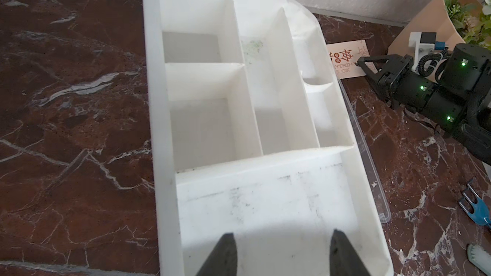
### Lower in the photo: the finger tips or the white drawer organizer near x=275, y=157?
the finger tips

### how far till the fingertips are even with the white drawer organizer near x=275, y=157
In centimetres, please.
about 7.2 centimetres

